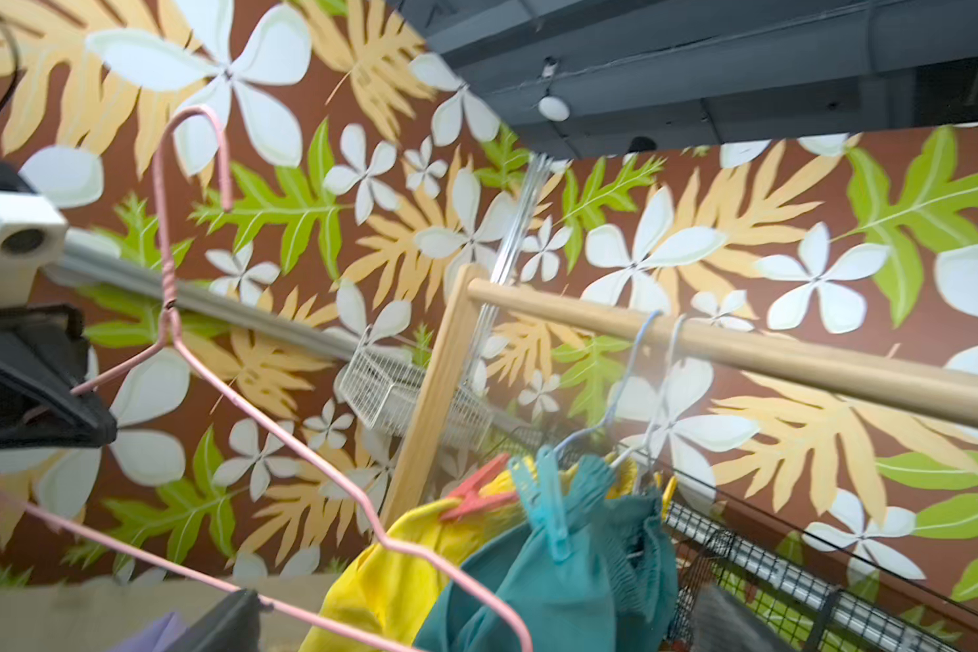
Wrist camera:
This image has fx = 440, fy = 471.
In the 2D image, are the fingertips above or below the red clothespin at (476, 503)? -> below
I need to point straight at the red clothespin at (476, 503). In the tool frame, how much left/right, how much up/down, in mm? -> left: 2 and down: 107
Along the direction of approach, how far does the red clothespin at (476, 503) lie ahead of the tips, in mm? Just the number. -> 143
